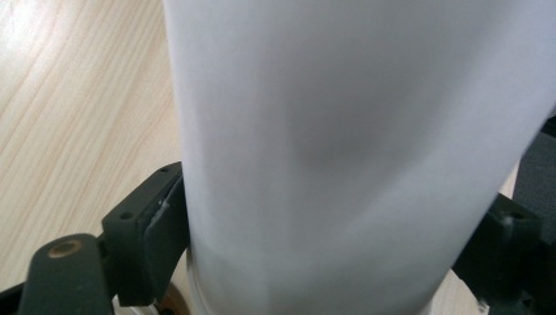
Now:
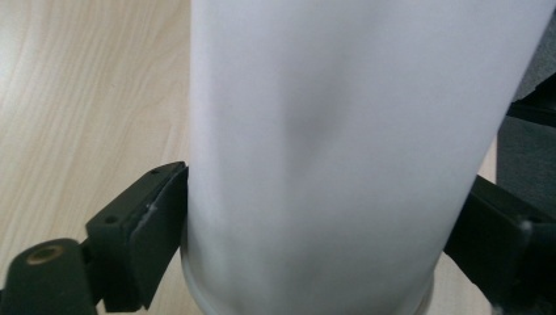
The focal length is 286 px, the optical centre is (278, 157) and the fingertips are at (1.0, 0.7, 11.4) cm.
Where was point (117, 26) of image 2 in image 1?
out of view
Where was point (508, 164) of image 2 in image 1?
[527, 175]
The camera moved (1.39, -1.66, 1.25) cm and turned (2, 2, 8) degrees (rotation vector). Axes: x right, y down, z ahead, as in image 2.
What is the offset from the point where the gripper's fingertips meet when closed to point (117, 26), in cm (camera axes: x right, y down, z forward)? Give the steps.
Same point in image 1: out of view, so can't triangulate
Estimated depth ≈ 21.6 cm
Right of the camera ≈ -12.3 cm
Down from the camera ≈ -10.0 cm
Offset = (right, down, depth) - fingertips = (-12.3, -10.0, 21.6) - (1.0, 0.7, 11.4) = (-13.3, -10.7, 10.2) cm
Between the fingers? no
